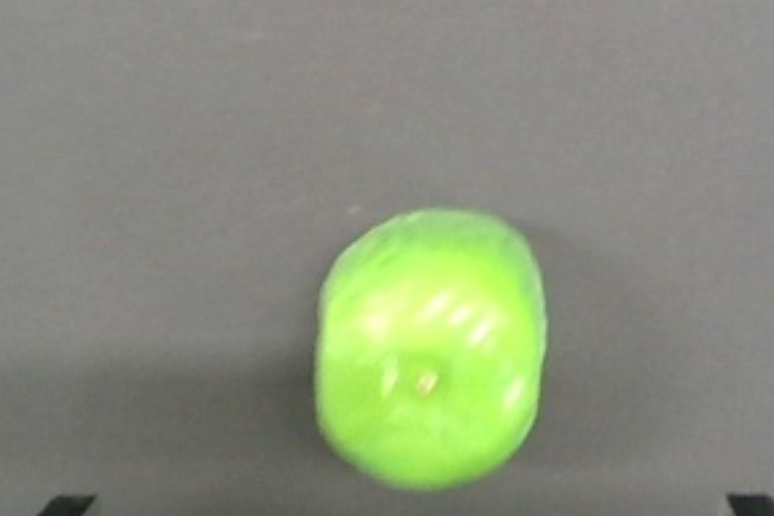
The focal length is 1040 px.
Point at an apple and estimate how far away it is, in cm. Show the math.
Location: (428, 348)
Edge pixels: (315, 341), (543, 358)
Span in pixels = sqrt((543 - 315)**2 + (358 - 341)**2) = 229 px
Physical span ~ 5.8 cm
Depth = focal length * physical span / span in pixels = 1040 * 5.8 / 229 = 26.3 cm
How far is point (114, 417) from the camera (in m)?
0.329
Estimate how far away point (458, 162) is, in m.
0.319
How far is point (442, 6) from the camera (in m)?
0.313
